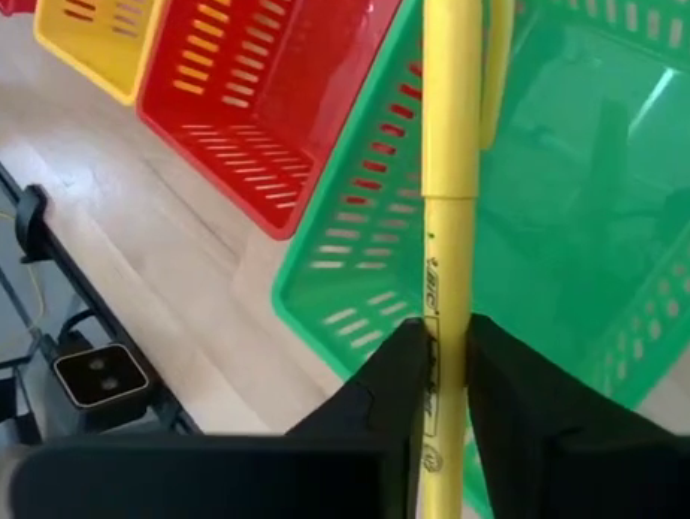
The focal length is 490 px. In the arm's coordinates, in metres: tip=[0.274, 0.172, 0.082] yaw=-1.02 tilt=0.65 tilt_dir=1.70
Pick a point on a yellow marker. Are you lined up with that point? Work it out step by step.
Yellow marker: at (456, 132)
Where the gripper would land, going straight down: (553, 282)
Error right in the image ≈ 0.011 m (measured in the arm's xy plane; from this camera angle, the point appears left of the landing spot)
Error up in the image ≈ 0.041 m
Image right, in the arm's axes = (cos(yaw), sin(yaw)) = (cos(-1.02), sin(-1.02)) = (0.523, -0.852)
Image up, in the arm's axes = (-sin(yaw), cos(yaw)) = (0.852, 0.523)
Move = error right × image right + error up × image up = 0.011 × (0.523, -0.852) + 0.041 × (0.852, 0.523) = (0.041, 0.012) m
New position = tip + move = (0.274, 0.172) + (0.041, 0.012) = (0.315, 0.184) m
Distance to move = √(0.041² + 0.012²) = 0.043 m
Lined up (within 0.02 m)? 0.043 ≥ 0.02, so no
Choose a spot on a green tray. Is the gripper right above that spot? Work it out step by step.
Green tray: at (684, 114)
Where the gripper would land, going straight down: (553, 282)
Error right in the image ≈ 0.037 m
Error up in the image ≈ 0.057 m
Image right, in the arm's axes = (cos(yaw), sin(yaw)) = (cos(-1.02), sin(-1.02)) = (0.523, -0.852)
Image up, in the arm's axes = (-sin(yaw), cos(yaw)) = (0.852, 0.523)
Move = error right × image right + error up × image up = 0.037 × (0.523, -0.852) + 0.057 × (0.852, 0.523) = (0.068, -0.002) m
New position = tip + move = (0.274, 0.172) + (0.068, -0.002) = (0.342, 0.170) m
Distance to move = √(0.068² + (-0.002)²) = 0.068 m
Lined up (within 0.02 m)? 0.068 ≥ 0.02, so no
